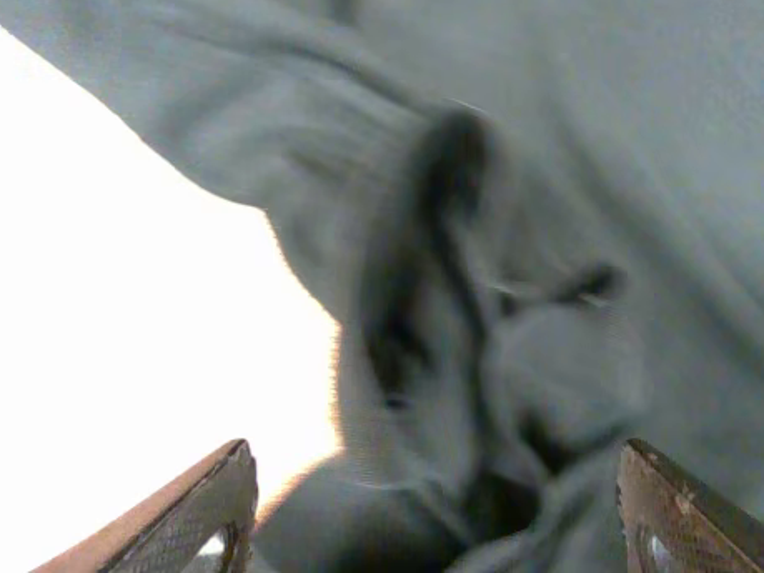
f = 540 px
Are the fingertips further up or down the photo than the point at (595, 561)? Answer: Up.
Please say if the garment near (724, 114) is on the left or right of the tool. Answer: Right.
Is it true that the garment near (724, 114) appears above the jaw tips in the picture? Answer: Yes.
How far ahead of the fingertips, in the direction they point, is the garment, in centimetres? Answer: ~17.0 cm.
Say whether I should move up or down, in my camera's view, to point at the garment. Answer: Up.
